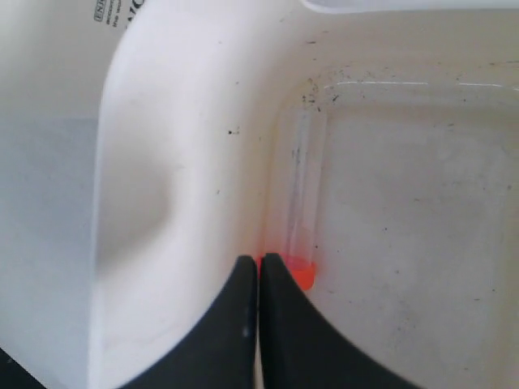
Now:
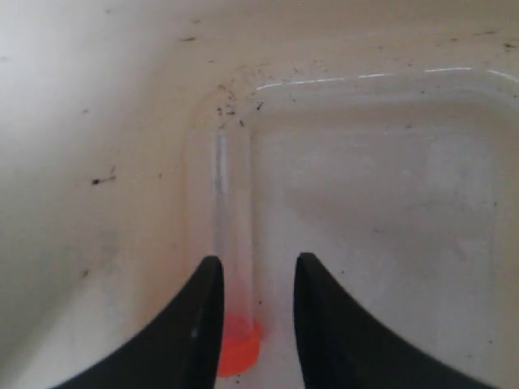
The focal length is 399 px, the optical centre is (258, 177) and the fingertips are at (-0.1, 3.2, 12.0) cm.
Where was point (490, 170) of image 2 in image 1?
[509, 162]
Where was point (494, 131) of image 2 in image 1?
[515, 134]
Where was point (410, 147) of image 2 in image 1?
[450, 139]
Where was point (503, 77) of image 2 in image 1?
out of view
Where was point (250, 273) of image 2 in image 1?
[313, 223]
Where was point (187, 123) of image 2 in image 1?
[282, 104]
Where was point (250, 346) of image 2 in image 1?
[308, 275]
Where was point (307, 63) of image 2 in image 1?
[379, 69]
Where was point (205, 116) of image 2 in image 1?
[293, 101]
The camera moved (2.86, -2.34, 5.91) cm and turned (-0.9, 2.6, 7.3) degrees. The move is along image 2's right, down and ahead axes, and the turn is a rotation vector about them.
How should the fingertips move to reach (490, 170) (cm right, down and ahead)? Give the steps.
Same point in image 1: (509, 162)
Lens distortion: small
Without the rotation = (509, 162) rotated by (0.9, -2.6, -7.3) degrees = (481, 126)
Disparity in y = 126 - 170 = -44 px
Pixels from centre = 126 - 177 = -51 px
Depth = (focal length × move down - pixels from centre × move ahead) / disparity = (399 × (-2.34) - (-51) × 5.91) / (-44) = (-933.66 - (-301.41)) / (-44) = -632.25 / (-44) = 14.4 cm
Right of the camera = (x - centre x) × depth / focal length = (490 - 258) × 14.4 / 399 = 8.4 cm
Down from the camera = (y - centre y) × depth / focal length = (170 - 177) × 14.4 / 399 = -0.3 cm
From the fingertips = (right, down, depth) - fingertips = (8.4, -0.3, 14.4) - (-0.1, 3.2, 12.0) = (8.5, -3.5, 2.4) cm
Would closing now pinch that exact spot? no
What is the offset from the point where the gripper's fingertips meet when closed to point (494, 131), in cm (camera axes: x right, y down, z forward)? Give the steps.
Same point in image 1: (515, 134)
Lens distortion: small
Without the rotation = (515, 134) rotated by (0.9, -2.6, -7.3) degrees = (483, 99)
Disparity in y = 99 - 131 = -32 px
Pixels from centre = 99 - 177 = -78 px
Depth = (focal length × move down - pixels from centre × move ahead) / disparity = (399 × (-2.34) - (-78) × 5.91) / (-32) = (-933.66 - (-460.98)) / (-32) = -472.68 / (-32) = 14.8 cm
Right of the camera ≈ 8.6 cm
Down from the camera ≈ -1.7 cm
From the fingertips = (right, down, depth) - fingertips = (8.6, -1.7, 14.8) - (-0.1, 3.2, 12.0) = (8.7, -4.9, 2.8) cm
Would closing now pinch that exact spot? no
